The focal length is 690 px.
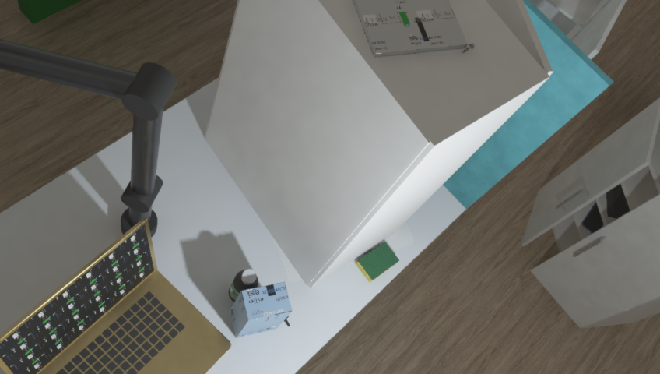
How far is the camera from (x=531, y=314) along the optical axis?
271.8 cm

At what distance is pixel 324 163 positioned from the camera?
4.142ft

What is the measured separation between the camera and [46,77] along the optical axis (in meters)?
1.073

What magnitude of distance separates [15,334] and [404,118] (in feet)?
2.530

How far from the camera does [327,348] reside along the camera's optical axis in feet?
7.970

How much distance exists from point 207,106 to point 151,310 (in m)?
0.539

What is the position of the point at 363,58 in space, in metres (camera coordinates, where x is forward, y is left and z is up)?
(1.019, -0.049, 0.190)

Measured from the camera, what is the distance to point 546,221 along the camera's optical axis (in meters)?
2.700

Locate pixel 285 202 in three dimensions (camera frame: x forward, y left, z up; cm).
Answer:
(148.3, 9.7, -3.4)

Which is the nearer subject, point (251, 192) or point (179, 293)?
point (179, 293)

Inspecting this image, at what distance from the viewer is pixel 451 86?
3.421ft

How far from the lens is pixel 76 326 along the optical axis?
53.66 inches

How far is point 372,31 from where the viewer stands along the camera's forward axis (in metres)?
1.030

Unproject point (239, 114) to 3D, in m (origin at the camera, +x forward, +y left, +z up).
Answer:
(1.461, 0.193, 0.153)

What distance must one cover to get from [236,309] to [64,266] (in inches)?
15.02

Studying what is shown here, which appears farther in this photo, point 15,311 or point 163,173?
point 163,173

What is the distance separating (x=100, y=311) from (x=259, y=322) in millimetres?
326

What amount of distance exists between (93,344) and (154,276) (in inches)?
7.39

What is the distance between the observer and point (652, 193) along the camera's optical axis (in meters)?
2.529

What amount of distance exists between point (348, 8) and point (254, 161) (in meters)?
0.547
